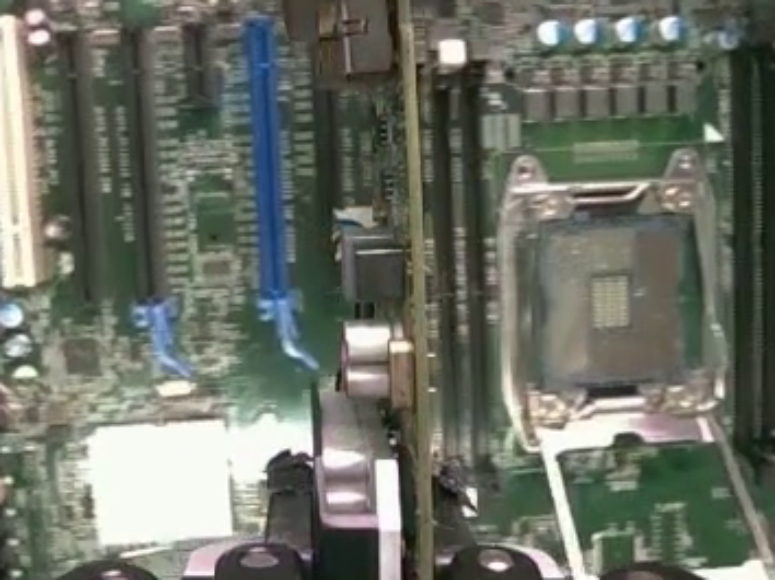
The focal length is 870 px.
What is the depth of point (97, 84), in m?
0.284
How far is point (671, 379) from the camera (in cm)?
29.9
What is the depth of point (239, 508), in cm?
29.6
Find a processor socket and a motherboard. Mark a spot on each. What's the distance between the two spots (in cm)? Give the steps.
Processor socket: at (609, 272), depth ≈ 29.6 cm
Motherboard: at (167, 206), depth ≈ 28.8 cm
Difference in the image plane ≈ 15.2 cm
Depth difference = 29.6 - 28.8 = 0.8 cm
Total distance = √(difference in the image plane² + depth difference²) = √(15.2² + 0.8²) = 15.2 cm
